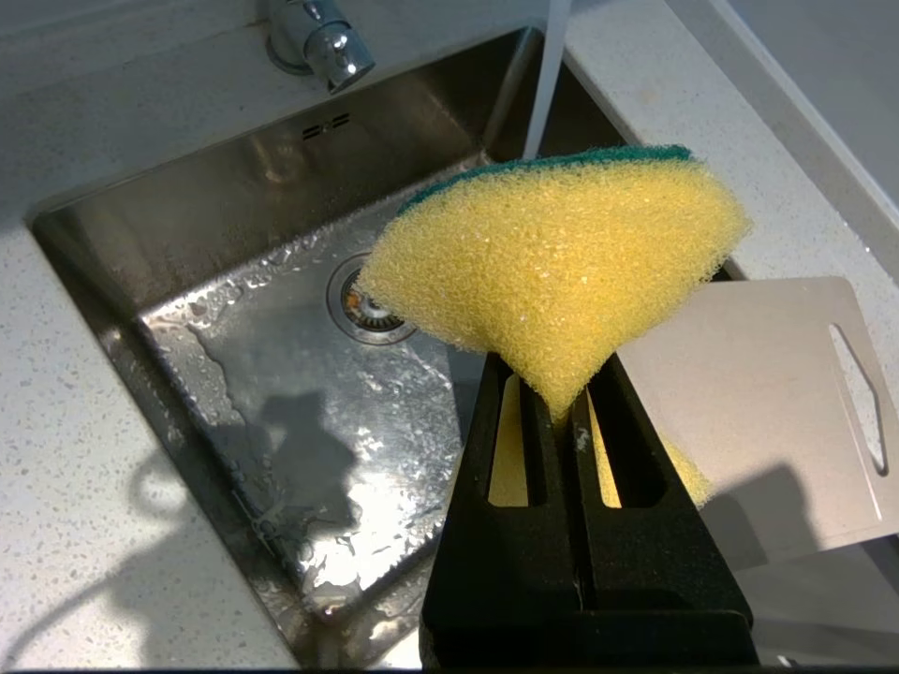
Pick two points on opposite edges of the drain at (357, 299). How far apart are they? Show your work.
Actual size ≈ 10.5 cm
Edge pixels: (337, 267), (386, 344)
Size in the image = sqrt((386 - 337)^2 + (344 - 267)^2) = 91 px
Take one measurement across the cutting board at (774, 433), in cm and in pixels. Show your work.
Actual size ≈ 23.6 cm
Edge pixels: (722, 282), (815, 550)
Size in the image = sqrt((815 - 722)^2 + (550 - 282)^2) = 284 px
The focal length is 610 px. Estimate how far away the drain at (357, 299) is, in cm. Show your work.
Distance = focal length * actual size / size in the image = 610 * 10.5 / 91 = 70.4 cm
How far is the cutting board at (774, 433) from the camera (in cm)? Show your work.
Distance = focal length * actual size / size in the image = 610 * 23.6 / 284 = 50.7 cm
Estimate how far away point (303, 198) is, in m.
0.621
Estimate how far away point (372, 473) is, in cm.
61.8
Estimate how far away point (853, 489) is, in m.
0.514
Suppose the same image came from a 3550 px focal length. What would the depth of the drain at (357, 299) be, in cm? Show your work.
Distance = focal length * actual size / size in the image = 3550 * 10.5 / 91 = 409.6 cm
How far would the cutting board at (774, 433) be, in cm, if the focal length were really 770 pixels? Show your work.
Distance = focal length * actual size / size in the image = 770 * 23.6 / 284 = 64.0 cm
